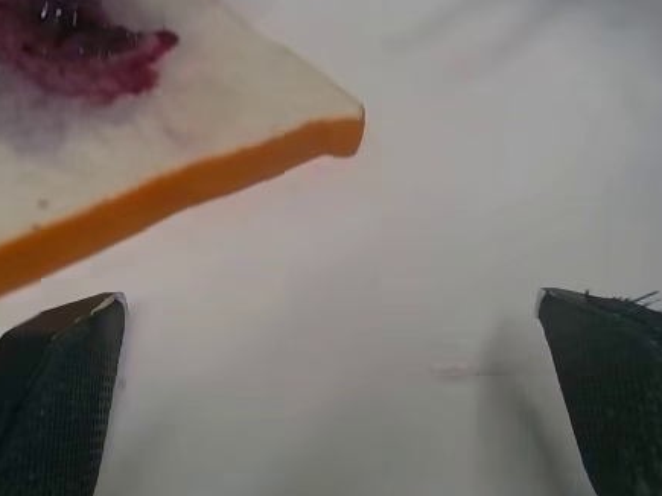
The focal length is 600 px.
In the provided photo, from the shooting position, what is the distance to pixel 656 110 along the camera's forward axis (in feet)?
0.670

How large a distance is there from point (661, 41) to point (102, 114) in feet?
0.702

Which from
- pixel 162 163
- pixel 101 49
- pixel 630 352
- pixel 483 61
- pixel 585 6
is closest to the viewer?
pixel 630 352

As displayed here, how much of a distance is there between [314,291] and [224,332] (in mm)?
21

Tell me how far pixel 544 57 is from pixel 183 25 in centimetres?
12.5

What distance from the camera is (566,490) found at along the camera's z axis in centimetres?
10.8

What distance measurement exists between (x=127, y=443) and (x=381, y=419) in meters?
0.044

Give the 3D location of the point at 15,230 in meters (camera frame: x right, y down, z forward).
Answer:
(-0.058, -0.003, 0.108)

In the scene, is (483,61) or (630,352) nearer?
(630,352)

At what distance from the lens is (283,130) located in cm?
14.4

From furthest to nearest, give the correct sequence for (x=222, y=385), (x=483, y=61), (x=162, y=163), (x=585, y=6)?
1. (x=585, y=6)
2. (x=483, y=61)
3. (x=162, y=163)
4. (x=222, y=385)

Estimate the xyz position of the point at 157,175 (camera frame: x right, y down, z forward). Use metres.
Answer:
(-0.037, -0.015, 0.125)

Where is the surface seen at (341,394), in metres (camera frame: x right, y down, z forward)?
(0.002, 0.027, 0.111)

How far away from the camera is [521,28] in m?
0.227

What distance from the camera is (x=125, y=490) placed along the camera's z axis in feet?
0.300

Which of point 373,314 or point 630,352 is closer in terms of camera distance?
point 630,352

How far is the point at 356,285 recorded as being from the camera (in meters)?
0.129

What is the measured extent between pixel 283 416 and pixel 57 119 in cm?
8.1

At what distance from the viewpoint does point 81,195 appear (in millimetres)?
117

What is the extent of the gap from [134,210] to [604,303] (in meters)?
0.089

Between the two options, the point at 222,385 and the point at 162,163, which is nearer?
the point at 222,385

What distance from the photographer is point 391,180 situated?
0.155m

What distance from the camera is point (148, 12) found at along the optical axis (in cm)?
16.4
